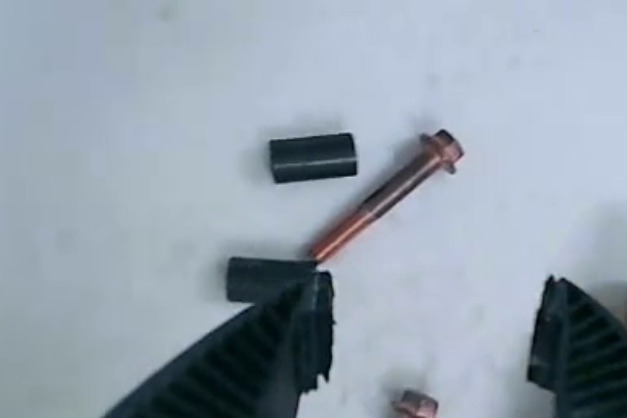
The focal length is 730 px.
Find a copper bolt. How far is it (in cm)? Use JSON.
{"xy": [441, 151], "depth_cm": 28.2}
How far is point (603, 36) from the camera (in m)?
0.31
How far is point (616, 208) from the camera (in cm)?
29.9
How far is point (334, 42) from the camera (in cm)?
29.9
